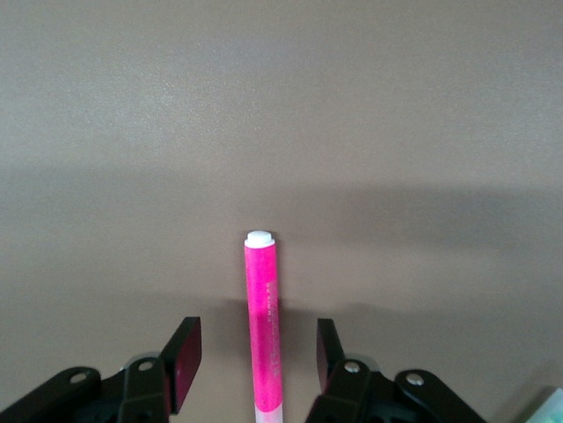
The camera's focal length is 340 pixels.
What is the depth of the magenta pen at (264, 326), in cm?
18.1
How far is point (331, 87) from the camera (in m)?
0.162
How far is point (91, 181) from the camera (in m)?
0.180
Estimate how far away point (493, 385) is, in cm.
18.3
